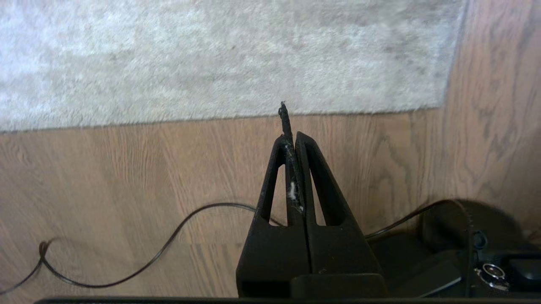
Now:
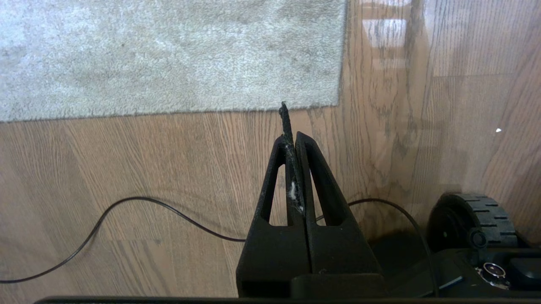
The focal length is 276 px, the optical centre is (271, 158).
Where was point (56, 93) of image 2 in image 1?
[158, 97]
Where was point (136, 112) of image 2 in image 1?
[236, 115]
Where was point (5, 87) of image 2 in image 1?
[107, 91]
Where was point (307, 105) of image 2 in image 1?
[416, 108]
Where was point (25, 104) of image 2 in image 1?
[125, 107]
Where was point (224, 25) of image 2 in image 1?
[340, 28]
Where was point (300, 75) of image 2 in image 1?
[413, 78]
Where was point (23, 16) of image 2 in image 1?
[137, 19]
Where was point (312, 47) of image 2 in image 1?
[430, 50]
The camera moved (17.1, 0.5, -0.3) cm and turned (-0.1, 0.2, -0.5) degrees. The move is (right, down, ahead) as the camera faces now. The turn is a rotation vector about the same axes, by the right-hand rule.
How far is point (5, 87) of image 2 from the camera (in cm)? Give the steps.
In image 1: (107, 91)
Lens distortion: small
Without the rotation = (107, 91) rotated by (0.1, -0.2, 0.5) degrees = (106, 89)
Parallax in x = 106 − 5 = 101 px
Pixels from centre = 106 − 271 = -165 px
Depth = (focal length × move right − pixels from centre × move ahead) / parallax = (276 × 17.1 − (-165) × (-0.3)) / 101 = (4719.6 − 49.5) / 101 = 4670.1 / 101 = 46.2 cm
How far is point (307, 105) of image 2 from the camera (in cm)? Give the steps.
In image 1: (416, 108)
Lens distortion: small
Without the rotation = (416, 108) rotated by (0.1, -0.2, 0.5) degrees = (415, 109)
Parallax in x = 415 − 307 = 108 px
Pixels from centre = 415 − 271 = 144 px
Depth = (focal length × move right − pixels from centre × move ahead) / parallax = (276 × 17.1 − 144 × (-0.3)) / 108 = (4719.6 − (-43.2)) / 108 = 4762.8 / 108 = 44.1 cm
